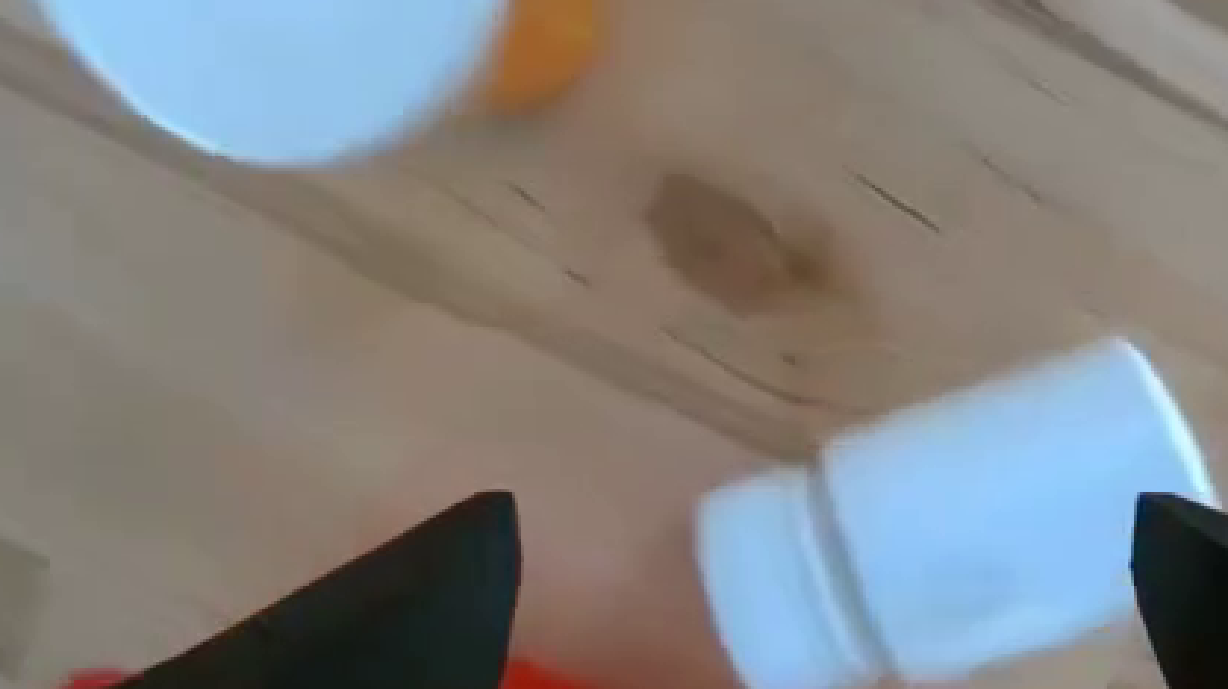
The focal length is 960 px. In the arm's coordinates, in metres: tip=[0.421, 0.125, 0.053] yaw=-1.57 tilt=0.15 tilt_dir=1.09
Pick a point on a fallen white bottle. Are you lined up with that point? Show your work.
Fallen white bottle: pixel (955, 555)
Spot straight below the gripper: (851, 424)
Error right in the image: about 0.015 m
Error up in the image: about -0.015 m
Image right, in the arm's axes = (cos(yaw), sin(yaw)) = (cos(-1.57), sin(-1.57)) = (0.001, -1.000)
Image up, in the arm's axes = (-sin(yaw), cos(yaw)) = (1.000, 0.001)
Move = error right * image right + error up * image up = 0.015 * (0.001, -1.000) + (-0.015) * (1.000, 0.001) = (-0.015, -0.015) m
Goal = tip + move = (0.421, 0.125) + (-0.015, -0.015) = (0.406, 0.110) m
Length of the move = sqrt((-0.015)^2 + (-0.015)^2) = 0.021 m
Lined up (within 0.02 m)? 0.021 >= 0.02, so no
